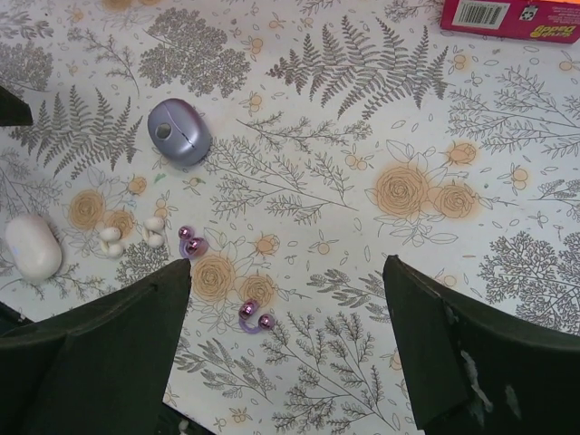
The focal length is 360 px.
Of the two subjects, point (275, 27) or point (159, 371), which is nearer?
point (159, 371)

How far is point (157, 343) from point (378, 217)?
210 millimetres

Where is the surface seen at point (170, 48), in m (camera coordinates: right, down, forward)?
(-0.121, -0.175, 0.357)

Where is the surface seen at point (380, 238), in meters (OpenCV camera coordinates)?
(0.071, 0.014, 0.282)

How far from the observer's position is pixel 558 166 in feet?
0.87

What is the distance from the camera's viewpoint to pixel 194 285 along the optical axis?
0.997ft

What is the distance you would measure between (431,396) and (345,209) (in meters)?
0.20

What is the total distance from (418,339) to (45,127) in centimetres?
41.6

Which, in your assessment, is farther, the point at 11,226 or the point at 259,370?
the point at 11,226

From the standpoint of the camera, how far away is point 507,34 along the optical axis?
28.6cm

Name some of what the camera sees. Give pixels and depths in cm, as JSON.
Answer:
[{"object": "charging case", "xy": [178, 132], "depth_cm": 30.3}, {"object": "white oval case", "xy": [33, 246], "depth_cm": 31.7}]

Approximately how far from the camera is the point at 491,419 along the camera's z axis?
7.2cm

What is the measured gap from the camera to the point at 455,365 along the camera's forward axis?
0.09 meters

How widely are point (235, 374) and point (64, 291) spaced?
181 mm

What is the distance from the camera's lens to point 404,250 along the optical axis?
0.906 ft

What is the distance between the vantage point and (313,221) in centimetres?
29.5

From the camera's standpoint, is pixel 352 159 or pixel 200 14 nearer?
pixel 352 159

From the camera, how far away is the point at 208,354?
0.29m
